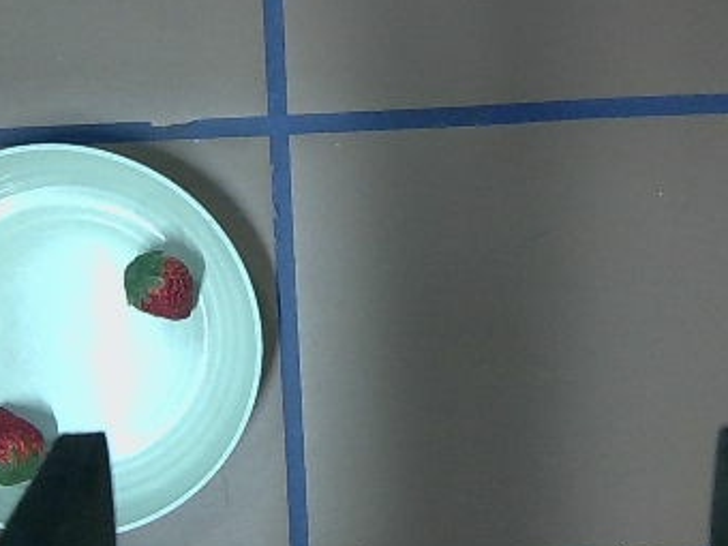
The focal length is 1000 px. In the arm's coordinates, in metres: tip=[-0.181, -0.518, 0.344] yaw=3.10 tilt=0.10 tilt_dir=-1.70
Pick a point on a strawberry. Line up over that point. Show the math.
Strawberry: pixel (161, 287)
Going straight down, the gripper lands at: (372, 211)
Gap right in the image ≈ -0.102 m
Gap up in the image ≈ -0.031 m
Image right, in the arm's axes = (cos(yaw), sin(yaw)) = (cos(3.10), sin(3.10)) = (-0.999, 0.042)
Image up, in the arm's axes = (-sin(yaw), cos(yaw)) = (-0.042, -0.999)
Move = gap right × image right + gap up × image up = -0.102 × (-0.999, 0.042) + (-0.031) × (-0.042, -0.999) = (0.103, 0.027) m
Goal = tip + move = (-0.181, -0.518) + (0.103, 0.027) = (-0.078, -0.491) m
Distance to move = √(0.103² + 0.027²) = 0.106 m
Already lined up (within 0.02 m)? 0.106 ≥ 0.02, so no
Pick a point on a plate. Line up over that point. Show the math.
Plate: pixel (24, 236)
Going straight down, the gripper lands at: (372, 211)
Gap right in the image ≈ -0.175 m
Gap up in the image ≈ -0.008 m
Image right, in the arm's axes = (cos(yaw), sin(yaw)) = (cos(3.10), sin(3.10)) = (-0.999, 0.042)
Image up, in the arm's axes = (-sin(yaw), cos(yaw)) = (-0.042, -0.999)
Move = gap right × image right + gap up × image up = -0.175 × (-0.999, 0.042) + (-0.008) × (-0.042, -0.999) = (0.175, 0.001) m
Goal = tip + move = (-0.181, -0.518) + (0.175, 0.001) = (-0.006, -0.517) m
Distance to move = √(0.175² + 0.001²) = 0.175 m
Already lined up (within 0.02 m)? 0.175 ≥ 0.02, so no
